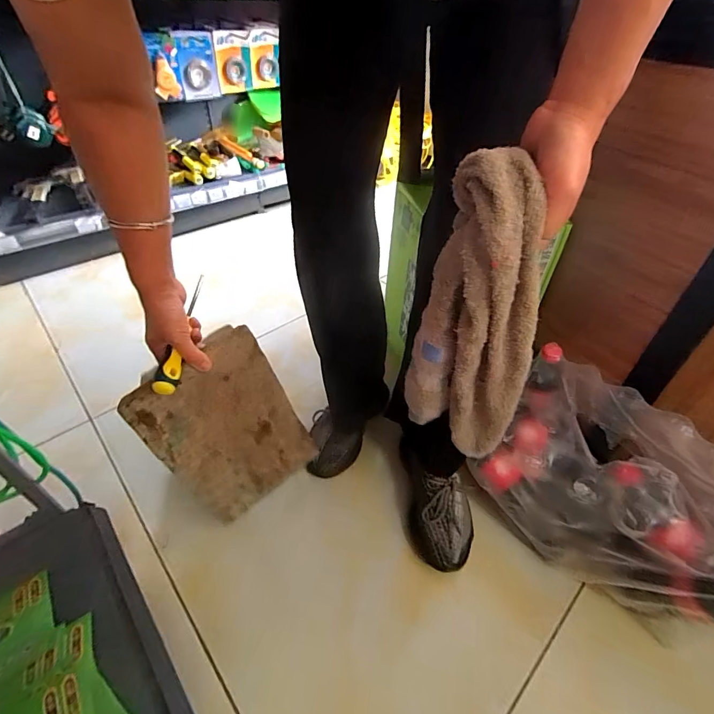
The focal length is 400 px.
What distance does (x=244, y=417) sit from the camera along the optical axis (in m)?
0.59

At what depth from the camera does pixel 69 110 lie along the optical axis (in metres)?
0.32

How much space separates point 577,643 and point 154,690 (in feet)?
1.83

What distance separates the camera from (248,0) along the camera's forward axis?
112.6 centimetres

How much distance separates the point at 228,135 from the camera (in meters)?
1.58

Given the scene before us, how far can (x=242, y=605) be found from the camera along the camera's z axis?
667 millimetres

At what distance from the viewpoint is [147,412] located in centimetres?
51.5

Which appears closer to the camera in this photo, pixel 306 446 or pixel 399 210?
pixel 306 446

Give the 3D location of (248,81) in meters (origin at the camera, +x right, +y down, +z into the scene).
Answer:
(-0.427, -1.097, 1.508)

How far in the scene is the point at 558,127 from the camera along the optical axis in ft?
0.93

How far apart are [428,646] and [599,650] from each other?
0.836ft

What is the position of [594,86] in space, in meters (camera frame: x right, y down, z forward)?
(0.171, -0.195, 0.270)

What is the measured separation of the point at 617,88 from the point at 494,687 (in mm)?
648

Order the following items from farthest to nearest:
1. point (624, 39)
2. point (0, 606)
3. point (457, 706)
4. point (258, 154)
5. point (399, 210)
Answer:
point (258, 154) > point (399, 210) > point (457, 706) > point (0, 606) > point (624, 39)

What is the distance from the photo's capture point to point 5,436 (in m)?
0.45

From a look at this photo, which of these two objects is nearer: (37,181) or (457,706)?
(457,706)

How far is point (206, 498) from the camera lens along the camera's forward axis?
0.59 meters

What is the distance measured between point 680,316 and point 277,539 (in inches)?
28.91

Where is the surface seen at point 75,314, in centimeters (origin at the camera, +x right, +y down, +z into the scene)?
(-75.5, -11.9, 107.4)

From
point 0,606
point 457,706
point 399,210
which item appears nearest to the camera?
point 0,606

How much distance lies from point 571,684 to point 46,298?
4.667 feet

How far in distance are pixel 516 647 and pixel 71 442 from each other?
82.6 centimetres

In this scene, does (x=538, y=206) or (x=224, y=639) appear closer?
(x=538, y=206)
